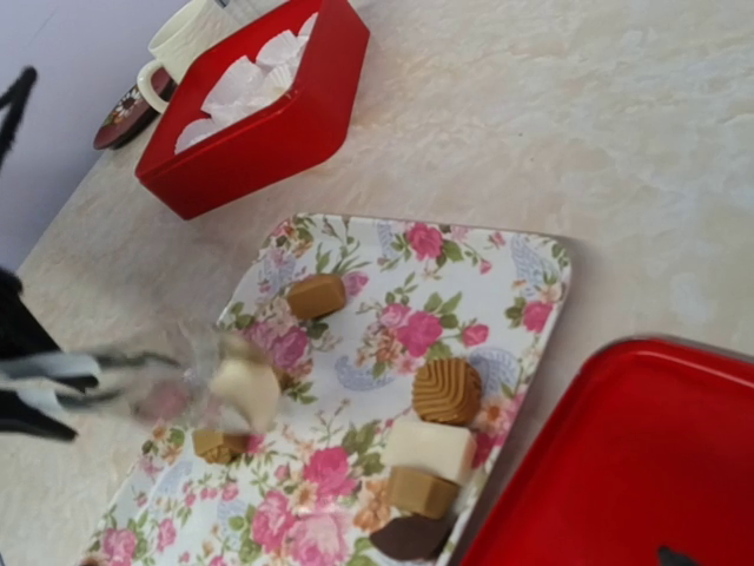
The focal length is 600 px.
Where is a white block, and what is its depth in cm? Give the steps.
Location: (429, 448)
Edges: (425, 469), (436, 423)
Size in the image = sqrt((436 - 425)**2 + (469 - 423)**2) = 47 px
True size ~ 1.9 cm
Depth = focal length * true size / size in the image = 600 * 1.9 / 47 = 24.3 cm
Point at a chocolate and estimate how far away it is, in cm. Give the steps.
Location: (447, 390)
Edges: (414, 386), (481, 395)
Size in the image = sqrt((481 - 414)**2 + (395 - 386)**2) = 68 px
True size ~ 2.8 cm
Depth = focal length * true size / size in the image = 600 * 2.8 / 68 = 24.7 cm
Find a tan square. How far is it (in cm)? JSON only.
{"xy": [423, 492], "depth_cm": 21.8}
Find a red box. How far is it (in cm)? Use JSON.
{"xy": [271, 135], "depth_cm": 41.9}
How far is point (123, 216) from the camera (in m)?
0.616
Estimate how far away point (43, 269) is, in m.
0.685
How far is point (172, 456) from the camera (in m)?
0.344
